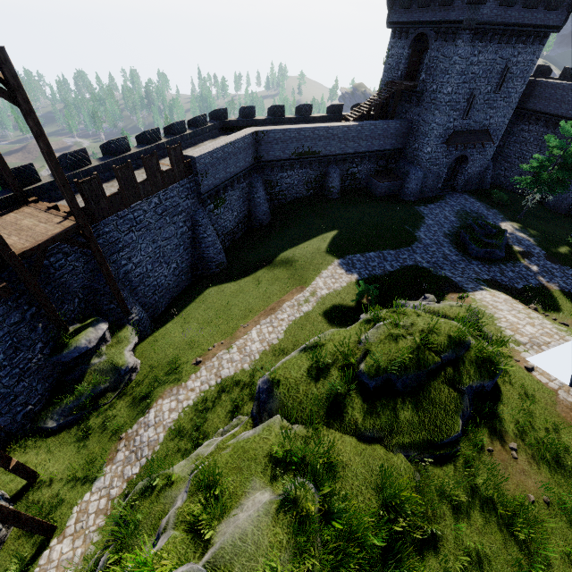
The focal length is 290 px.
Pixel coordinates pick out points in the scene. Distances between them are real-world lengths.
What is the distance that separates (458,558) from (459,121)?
33.1 metres

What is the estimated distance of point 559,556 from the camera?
653cm

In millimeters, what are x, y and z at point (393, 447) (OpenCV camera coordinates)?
(2905, 4352, 7715)

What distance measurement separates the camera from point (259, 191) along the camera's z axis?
27.4 meters

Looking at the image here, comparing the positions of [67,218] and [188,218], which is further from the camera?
[188,218]

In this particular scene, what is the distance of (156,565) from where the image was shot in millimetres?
5438

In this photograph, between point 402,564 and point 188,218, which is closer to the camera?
point 402,564

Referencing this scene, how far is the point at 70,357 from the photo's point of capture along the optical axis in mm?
13188

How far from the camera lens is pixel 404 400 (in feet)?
27.5

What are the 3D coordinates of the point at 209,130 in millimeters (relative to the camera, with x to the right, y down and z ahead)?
(-6784, -13766, 25391)

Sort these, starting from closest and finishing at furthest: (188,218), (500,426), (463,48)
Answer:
1. (500,426)
2. (188,218)
3. (463,48)

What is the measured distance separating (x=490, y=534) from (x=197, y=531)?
6801mm

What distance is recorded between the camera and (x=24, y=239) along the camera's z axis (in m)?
11.7

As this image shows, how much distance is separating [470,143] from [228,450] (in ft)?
114

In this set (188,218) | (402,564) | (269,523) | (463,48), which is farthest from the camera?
(463,48)

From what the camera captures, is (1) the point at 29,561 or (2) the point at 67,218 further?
(2) the point at 67,218

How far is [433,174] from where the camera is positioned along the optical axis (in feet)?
100

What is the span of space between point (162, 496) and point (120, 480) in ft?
16.2

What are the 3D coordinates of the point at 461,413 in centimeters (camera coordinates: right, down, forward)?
(519, 376, 845)

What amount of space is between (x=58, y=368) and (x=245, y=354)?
338 inches

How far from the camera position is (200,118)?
24.2 meters

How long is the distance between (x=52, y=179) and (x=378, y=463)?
19.8m

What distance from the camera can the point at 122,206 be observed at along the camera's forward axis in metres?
15.6
